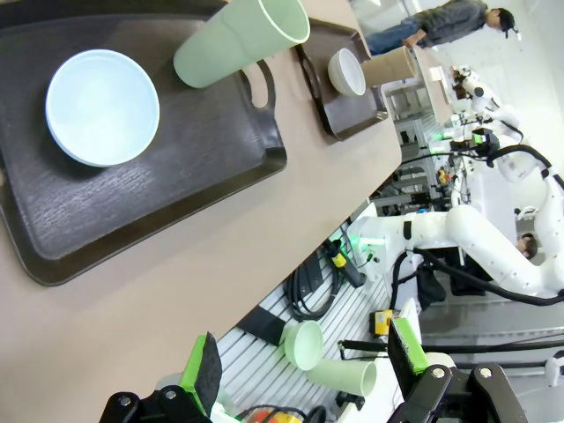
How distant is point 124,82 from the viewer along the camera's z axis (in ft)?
0.966

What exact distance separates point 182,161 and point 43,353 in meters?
0.278

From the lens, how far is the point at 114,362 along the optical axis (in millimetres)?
288

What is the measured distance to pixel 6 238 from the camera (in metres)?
0.207

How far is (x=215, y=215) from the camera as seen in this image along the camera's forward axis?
0.448m

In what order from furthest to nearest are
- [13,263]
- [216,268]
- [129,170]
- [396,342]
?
[216,268]
[129,170]
[13,263]
[396,342]

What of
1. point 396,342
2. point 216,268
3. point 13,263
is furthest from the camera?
point 216,268

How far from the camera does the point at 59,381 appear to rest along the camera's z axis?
22.9cm

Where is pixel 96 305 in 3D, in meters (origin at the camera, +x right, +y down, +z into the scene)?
(-0.185, 0.089, 0.282)

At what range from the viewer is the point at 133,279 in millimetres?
326

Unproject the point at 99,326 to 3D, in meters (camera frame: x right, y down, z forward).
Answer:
(-0.184, 0.112, 0.281)

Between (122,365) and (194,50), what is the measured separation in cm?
38.3

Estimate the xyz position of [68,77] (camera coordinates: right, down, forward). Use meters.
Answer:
(-0.205, -0.137, 0.244)

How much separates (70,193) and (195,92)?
233 mm

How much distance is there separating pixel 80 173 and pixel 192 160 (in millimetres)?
159

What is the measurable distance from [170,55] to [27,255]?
30.5 centimetres

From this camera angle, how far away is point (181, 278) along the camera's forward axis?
0.385m

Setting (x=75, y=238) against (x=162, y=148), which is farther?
(x=162, y=148)

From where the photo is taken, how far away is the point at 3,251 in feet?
0.661

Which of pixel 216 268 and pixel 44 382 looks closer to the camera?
pixel 44 382

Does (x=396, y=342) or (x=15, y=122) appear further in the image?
(x=15, y=122)

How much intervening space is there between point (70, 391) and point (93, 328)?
7.4 cm

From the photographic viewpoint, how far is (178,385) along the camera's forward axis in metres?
0.092
